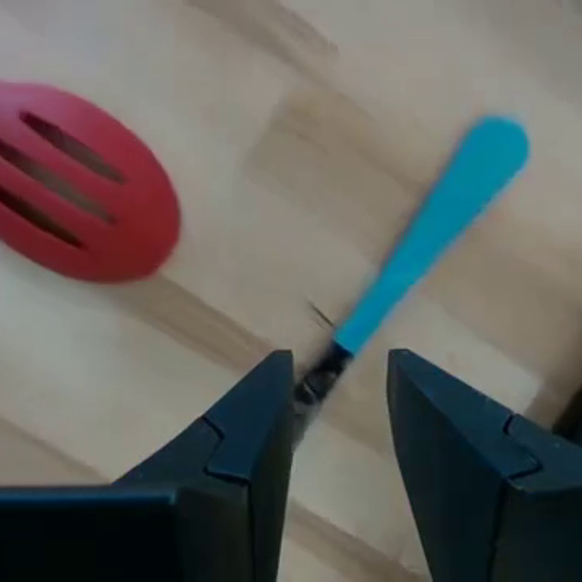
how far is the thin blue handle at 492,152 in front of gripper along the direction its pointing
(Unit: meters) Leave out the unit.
0.096

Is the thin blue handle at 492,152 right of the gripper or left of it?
right

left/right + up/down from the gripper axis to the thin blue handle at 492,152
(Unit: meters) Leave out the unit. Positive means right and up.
(0.057, 0.035)

